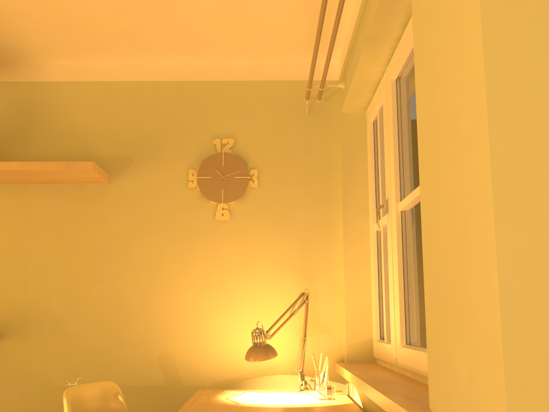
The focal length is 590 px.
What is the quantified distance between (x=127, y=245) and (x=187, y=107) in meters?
0.79

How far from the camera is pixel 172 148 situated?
3076 mm

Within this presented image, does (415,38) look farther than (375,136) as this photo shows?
No

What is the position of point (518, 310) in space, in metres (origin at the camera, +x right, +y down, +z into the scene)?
(0.39, 0.17, 0.96)

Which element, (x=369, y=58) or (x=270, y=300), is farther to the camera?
(x=270, y=300)

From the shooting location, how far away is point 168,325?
2.90 m

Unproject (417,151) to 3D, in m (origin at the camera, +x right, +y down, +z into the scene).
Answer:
(0.51, -0.19, 2.11)

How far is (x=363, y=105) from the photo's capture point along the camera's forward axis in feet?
9.70

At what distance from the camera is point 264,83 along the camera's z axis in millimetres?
3146

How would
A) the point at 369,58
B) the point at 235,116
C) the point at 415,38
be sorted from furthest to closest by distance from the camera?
the point at 235,116 → the point at 369,58 → the point at 415,38

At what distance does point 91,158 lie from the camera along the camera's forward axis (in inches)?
120

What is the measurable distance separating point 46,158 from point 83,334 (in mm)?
935

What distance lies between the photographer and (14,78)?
3.14 m

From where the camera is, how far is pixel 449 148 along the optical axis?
4.03 feet

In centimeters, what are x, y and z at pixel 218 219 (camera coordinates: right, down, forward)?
(-29, 7, 300)

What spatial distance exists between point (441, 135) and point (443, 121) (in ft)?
0.11

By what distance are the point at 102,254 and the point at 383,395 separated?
70.3 inches

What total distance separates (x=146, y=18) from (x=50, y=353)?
1.68 metres

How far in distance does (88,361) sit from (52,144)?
1138 mm

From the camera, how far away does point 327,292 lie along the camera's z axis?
294 centimetres

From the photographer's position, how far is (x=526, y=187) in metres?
1.00

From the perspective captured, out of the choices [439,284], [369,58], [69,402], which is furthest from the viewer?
[369,58]

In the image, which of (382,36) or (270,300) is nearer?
(382,36)
